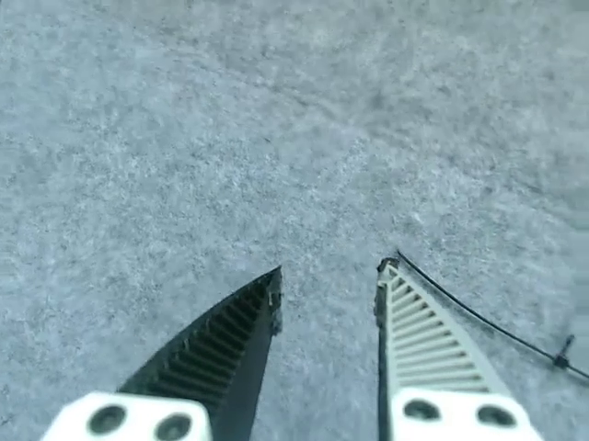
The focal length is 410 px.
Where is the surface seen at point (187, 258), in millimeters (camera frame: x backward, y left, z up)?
(-213, 55, -20)

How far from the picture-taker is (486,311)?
17.2 centimetres

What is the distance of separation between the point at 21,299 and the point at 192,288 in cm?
11.0

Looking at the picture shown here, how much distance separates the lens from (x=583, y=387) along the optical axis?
0.521 ft

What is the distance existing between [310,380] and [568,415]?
4.03 inches

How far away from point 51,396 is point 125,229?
100mm

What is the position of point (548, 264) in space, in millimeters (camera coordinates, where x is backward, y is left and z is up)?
(-167, -102, -18)

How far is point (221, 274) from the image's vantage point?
0.678 feet

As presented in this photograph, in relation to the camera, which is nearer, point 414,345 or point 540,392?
point 414,345

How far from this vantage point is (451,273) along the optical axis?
0.177m

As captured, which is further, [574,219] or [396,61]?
[396,61]

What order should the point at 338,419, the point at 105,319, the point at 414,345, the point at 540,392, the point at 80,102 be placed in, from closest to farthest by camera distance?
the point at 414,345 → the point at 540,392 → the point at 338,419 → the point at 105,319 → the point at 80,102

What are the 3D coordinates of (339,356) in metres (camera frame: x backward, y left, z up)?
(-0.186, -0.020, -0.061)

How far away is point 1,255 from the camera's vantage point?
0.248 metres

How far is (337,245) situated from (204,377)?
0.367 ft

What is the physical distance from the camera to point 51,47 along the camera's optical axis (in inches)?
10.15

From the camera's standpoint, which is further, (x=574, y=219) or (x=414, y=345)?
(x=574, y=219)

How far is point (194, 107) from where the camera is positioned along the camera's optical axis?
22.3 centimetres

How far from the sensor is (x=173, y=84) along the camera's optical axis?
0.229 metres

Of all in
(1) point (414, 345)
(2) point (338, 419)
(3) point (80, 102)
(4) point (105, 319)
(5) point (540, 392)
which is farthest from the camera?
(3) point (80, 102)

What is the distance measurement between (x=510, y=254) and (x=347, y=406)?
95 millimetres

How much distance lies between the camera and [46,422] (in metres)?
0.226

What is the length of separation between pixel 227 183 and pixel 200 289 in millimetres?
56
